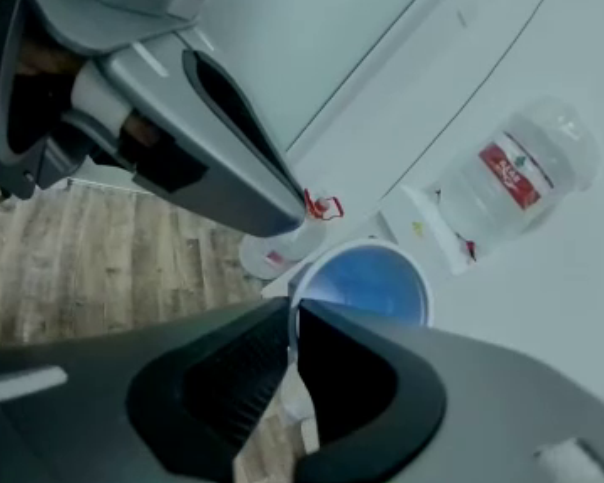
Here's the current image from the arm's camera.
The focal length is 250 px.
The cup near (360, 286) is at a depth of 15.2 cm.
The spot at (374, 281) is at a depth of 14.9 cm.
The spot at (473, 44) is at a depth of 68.7 cm.
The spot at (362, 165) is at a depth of 109.8 cm.
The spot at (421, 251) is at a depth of 65.7 cm.
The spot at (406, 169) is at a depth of 94.9 cm.
